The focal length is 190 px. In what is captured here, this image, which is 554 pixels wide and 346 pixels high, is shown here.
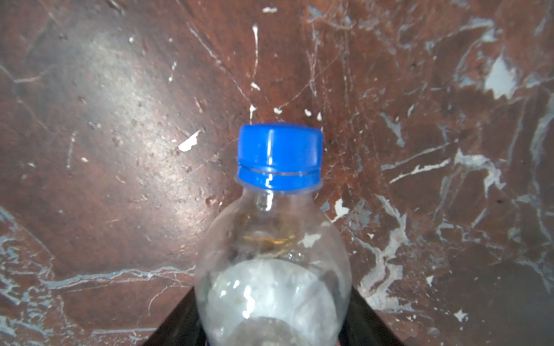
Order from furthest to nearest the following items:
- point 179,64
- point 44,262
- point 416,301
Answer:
point 416,301 > point 44,262 > point 179,64

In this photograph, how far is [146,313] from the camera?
0.12m

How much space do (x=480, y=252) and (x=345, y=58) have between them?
0.15 metres

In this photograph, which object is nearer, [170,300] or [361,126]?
[361,126]

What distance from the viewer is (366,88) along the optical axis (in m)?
0.09

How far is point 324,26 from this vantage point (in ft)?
0.28

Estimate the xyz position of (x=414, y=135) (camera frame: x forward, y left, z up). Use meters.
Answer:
(0.103, -0.076, 0.019)

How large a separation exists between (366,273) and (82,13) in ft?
0.62

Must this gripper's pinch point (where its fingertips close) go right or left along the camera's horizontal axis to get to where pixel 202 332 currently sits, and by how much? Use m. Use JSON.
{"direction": "left", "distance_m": 0.024}

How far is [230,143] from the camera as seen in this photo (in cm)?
9.6

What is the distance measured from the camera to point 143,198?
100mm

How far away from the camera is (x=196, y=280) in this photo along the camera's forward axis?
2.89 inches

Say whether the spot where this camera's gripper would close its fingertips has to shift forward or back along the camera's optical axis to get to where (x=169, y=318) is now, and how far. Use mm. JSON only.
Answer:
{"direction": "back", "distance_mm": 27}

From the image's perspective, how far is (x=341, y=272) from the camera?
0.241 ft

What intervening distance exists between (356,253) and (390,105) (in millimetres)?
83

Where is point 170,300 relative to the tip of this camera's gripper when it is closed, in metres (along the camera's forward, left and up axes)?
(0.025, 0.060, -0.022)

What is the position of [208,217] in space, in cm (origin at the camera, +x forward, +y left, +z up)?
(10.6, 3.3, -2.2)

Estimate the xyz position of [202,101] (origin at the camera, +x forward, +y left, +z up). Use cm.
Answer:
(8.9, 3.1, 3.1)

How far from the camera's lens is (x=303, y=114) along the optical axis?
9.5cm

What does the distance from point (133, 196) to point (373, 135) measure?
0.13 meters

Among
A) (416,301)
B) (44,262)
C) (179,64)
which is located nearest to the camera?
(179,64)

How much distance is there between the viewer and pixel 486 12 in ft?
0.29

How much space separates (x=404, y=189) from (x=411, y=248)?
0.134 feet

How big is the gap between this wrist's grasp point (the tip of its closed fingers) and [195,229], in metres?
0.05

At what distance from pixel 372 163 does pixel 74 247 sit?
0.544 ft

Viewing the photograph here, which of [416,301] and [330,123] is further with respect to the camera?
[416,301]
